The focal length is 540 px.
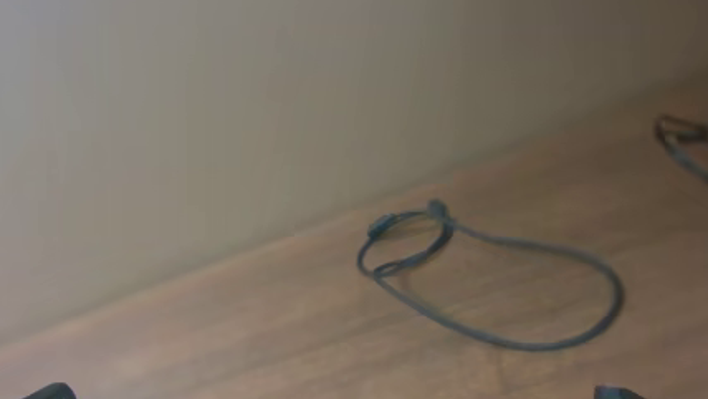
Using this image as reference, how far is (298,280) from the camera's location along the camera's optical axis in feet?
1.752

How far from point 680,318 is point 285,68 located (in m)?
0.431

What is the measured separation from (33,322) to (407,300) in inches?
20.52

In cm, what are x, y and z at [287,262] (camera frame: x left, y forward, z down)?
(7.3, 58.0, 6.9)

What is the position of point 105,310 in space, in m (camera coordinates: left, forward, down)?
(0.307, 0.648, 0.137)

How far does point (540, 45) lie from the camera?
59.7 cm

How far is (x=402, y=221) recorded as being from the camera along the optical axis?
0.564 metres

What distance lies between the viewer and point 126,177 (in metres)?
0.614

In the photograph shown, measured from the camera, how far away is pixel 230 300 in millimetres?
552

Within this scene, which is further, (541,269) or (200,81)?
(200,81)

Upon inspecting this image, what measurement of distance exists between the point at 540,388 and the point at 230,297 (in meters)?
0.342

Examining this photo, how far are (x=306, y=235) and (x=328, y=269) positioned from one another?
0.094m

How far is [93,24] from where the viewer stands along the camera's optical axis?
54.8cm

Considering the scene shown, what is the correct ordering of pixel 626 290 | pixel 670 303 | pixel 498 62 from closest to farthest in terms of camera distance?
pixel 670 303
pixel 626 290
pixel 498 62

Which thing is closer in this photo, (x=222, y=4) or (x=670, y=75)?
(x=222, y=4)

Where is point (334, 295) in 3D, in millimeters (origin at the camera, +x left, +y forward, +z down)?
(18, 487, 88)

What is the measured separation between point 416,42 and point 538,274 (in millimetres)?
295

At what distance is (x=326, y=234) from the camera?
0.608 metres

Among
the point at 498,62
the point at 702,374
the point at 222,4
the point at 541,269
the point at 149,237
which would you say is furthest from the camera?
the point at 149,237

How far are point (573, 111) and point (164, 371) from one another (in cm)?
52.0

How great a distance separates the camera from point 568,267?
40.2cm

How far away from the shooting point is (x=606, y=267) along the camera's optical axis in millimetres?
386

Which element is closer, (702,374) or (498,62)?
(702,374)
